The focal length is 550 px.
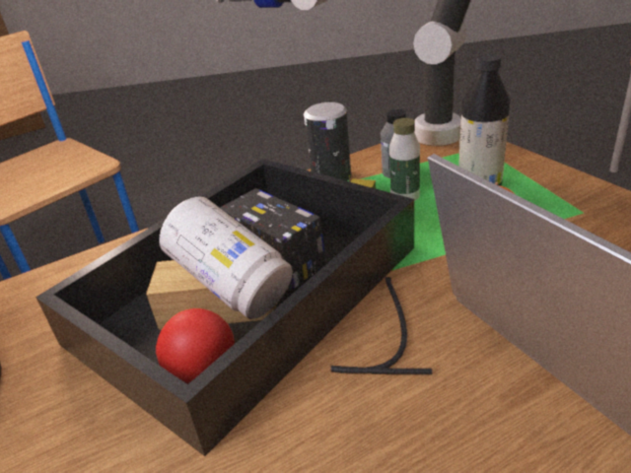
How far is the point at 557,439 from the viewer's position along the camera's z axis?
19.06 inches

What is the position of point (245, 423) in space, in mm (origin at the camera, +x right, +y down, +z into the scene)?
(-68, 180, 526)

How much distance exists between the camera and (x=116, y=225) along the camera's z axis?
236.2 cm

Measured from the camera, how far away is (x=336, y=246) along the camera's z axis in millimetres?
749

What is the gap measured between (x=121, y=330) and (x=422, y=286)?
1.197 ft

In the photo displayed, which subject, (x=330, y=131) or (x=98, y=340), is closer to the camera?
(x=98, y=340)

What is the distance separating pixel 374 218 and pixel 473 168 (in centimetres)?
18.2

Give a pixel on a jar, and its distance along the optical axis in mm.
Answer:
[225,257], 548 mm

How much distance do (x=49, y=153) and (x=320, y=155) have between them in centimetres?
143.1

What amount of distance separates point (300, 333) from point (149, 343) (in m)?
0.186

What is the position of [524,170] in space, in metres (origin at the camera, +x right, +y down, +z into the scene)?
(0.325, -0.103, 0.875)

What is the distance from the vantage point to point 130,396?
0.557 metres

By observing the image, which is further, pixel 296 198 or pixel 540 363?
pixel 296 198

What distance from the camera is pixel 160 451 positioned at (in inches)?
19.99

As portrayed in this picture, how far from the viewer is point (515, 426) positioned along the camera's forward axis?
0.498 metres

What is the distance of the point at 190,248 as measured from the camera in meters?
0.564

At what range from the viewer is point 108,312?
67.0cm

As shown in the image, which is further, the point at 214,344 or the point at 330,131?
the point at 330,131

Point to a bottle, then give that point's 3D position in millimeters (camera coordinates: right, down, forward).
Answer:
(485, 122), at (231, -155, 760)
